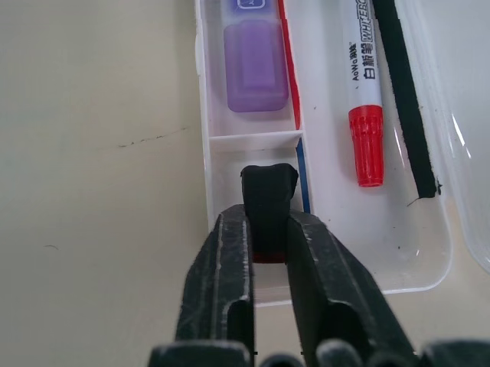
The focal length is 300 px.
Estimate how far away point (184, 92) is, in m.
0.134
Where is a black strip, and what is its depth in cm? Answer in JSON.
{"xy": [402, 100], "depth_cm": 12.4}
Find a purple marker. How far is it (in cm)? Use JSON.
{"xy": [256, 64], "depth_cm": 12.1}
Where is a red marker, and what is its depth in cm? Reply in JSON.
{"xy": [367, 100], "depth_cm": 12.0}
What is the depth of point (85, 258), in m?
0.118
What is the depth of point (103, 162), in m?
0.127
